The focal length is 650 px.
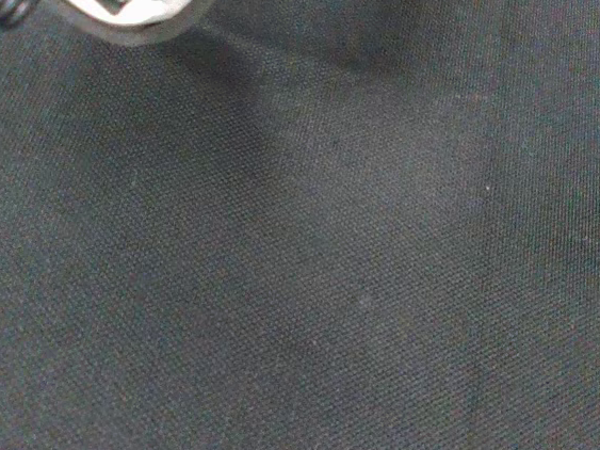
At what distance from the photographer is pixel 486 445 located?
0.112 m

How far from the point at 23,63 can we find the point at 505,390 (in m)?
0.107

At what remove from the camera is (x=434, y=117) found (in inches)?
5.33

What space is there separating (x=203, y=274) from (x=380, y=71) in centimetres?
5.8

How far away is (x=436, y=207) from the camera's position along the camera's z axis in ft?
0.419

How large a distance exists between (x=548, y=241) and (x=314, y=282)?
48mm

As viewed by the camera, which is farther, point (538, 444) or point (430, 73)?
point (430, 73)

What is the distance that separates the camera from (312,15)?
0.459ft

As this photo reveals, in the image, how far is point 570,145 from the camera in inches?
5.46

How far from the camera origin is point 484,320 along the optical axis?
12.1 cm

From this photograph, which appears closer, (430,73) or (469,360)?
(469,360)

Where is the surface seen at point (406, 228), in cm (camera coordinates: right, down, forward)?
(2.0, 0.1, 12.5)

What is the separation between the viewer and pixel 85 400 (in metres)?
0.104

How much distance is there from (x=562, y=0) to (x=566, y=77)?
2.2 centimetres

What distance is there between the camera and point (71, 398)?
0.104 meters

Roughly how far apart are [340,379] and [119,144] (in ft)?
0.192

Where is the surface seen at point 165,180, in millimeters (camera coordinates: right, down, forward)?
(-25, -8, 120)

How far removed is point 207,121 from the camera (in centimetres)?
12.6

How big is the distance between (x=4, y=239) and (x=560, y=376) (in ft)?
0.330

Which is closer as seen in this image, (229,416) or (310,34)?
(229,416)

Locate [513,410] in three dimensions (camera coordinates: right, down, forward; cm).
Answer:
(3.7, 3.2, 11.5)
